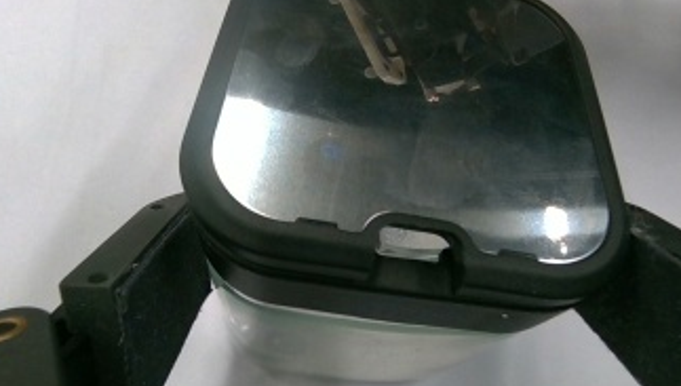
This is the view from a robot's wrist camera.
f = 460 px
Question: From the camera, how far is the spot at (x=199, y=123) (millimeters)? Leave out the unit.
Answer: 73

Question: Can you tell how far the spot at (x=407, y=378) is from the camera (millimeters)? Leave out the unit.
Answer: 138

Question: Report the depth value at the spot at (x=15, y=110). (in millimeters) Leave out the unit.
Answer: 173

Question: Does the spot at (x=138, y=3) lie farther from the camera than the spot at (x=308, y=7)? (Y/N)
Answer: Y

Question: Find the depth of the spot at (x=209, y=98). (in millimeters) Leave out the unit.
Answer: 76

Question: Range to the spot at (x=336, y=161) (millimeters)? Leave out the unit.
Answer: 72

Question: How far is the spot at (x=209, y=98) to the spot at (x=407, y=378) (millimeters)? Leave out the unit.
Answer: 104

